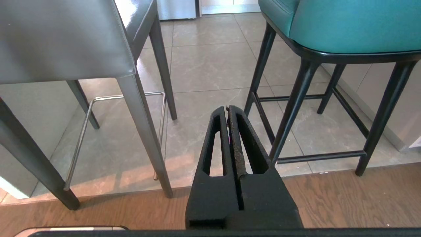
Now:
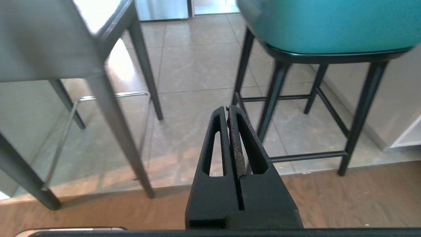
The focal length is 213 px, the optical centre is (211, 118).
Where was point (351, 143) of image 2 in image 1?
[371, 143]
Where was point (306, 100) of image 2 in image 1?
[319, 100]
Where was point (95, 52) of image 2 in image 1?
[129, 51]
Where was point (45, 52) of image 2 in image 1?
[84, 50]
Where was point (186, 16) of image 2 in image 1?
[194, 16]
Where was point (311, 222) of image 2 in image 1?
[332, 222]
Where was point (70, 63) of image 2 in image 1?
[106, 62]
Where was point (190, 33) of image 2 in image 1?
[199, 33]
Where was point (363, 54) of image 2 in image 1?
[397, 53]
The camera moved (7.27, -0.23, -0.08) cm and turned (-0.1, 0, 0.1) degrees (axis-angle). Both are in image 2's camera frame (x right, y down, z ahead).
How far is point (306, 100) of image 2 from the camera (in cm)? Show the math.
Match in image 1: (319, 100)
Lens distortion: small
With the camera's turn undone = (319, 100) rotated by (0.1, 0, -0.1) degrees = (319, 99)
Parallax in x = 319 - 306 = 13 px
Pixels from centre = 319 - 211 = 108 px
Depth = (focal length * move right - pixels from centre * move ahead) / parallax = (213 * 7.27 - 108 * (-0.08)) / 13 = (1548.51 - (-8.64)) / 13 = 1557.15 / 13 = 119.8 cm
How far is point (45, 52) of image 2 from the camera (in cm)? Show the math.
Match in image 1: (84, 50)
Lens distortion: small
With the camera's turn undone = (84, 50) rotated by (0.1, 0, -0.1) degrees = (84, 50)
Parallax in x = 84 - 45 = 39 px
Pixels from centre = 84 - 211 = -127 px
Depth = (focal length * move right - pixels from centre * move ahead) / parallax = (213 * 7.27 - (-127) * (-0.08)) / 39 = (1548.51 - 10.16) / 39 = 1538.35 / 39 = 39.4 cm
